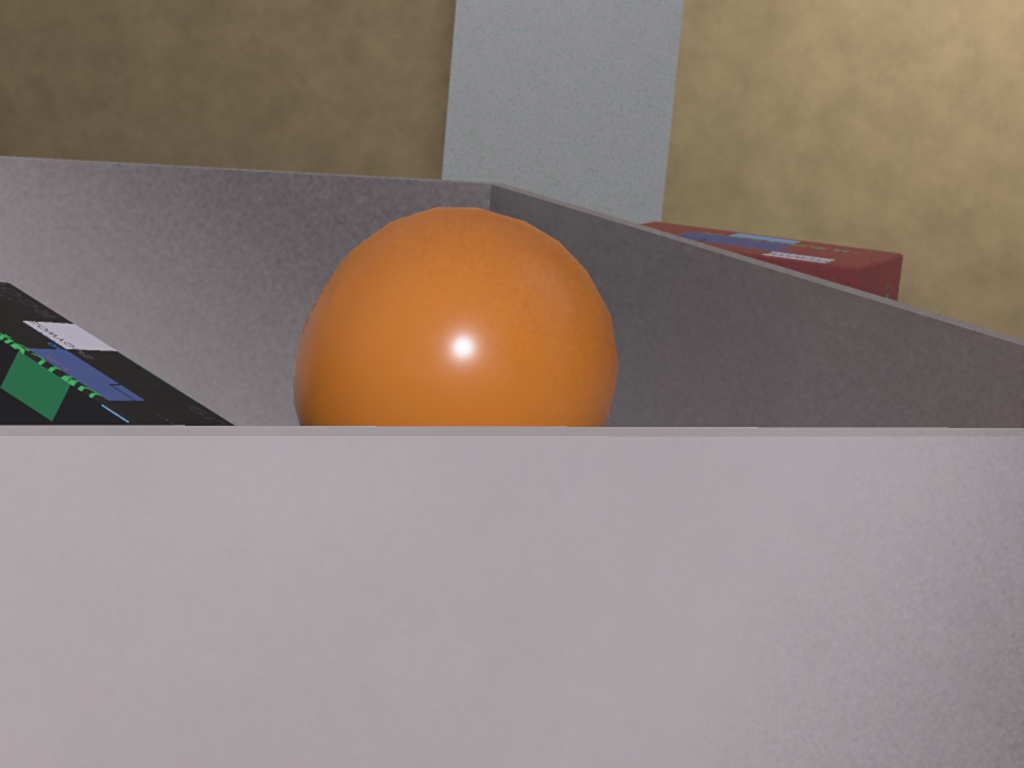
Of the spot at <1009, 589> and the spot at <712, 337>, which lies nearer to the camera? The spot at <1009, 589>.
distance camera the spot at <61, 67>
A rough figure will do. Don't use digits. Three hundred fifty-nine centimetres.
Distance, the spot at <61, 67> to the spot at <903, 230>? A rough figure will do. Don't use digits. One hundred fifty-two centimetres.
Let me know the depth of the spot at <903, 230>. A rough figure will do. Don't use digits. Three hundred thirty-four centimetres.
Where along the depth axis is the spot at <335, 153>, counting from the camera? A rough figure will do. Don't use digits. Three hundred fifty-one centimetres.
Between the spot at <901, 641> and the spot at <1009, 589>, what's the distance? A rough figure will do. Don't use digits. Two centimetres.
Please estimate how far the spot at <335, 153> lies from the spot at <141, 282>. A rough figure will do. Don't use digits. Two hundred ninety-one centimetres.
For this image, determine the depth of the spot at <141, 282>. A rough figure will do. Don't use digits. Sixty-three centimetres.
